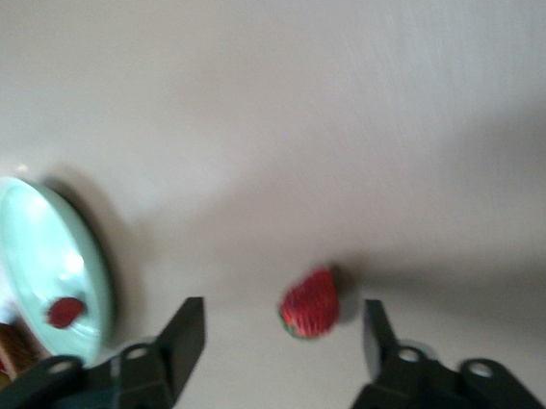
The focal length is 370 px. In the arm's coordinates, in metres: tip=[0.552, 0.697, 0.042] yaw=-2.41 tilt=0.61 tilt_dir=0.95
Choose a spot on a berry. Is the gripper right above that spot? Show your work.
Berry: pixel (311, 304)
Where the gripper would land: (314, 292)
Error right in the image ~ 0.002 m
Error up in the image ~ -0.004 m
Image right, in the arm's axes = (cos(yaw), sin(yaw)) = (cos(-2.41), sin(-2.41)) = (-0.744, -0.668)
Image up, in the arm's axes = (-sin(yaw), cos(yaw)) = (0.668, -0.744)
Move = error right * image right + error up * image up = 0.002 * (-0.744, -0.668) + (-0.004) * (0.668, -0.744) = (-0.004, 0.002) m
Goal = tip + move = (0.552, 0.697) + (-0.004, 0.002) = (0.548, 0.699) m
Distance to move = sqrt((-0.004)**2 + 0.002**2) = 0.004 m
Lined up (within 0.02 m)? 0.004 < 0.02, so yes
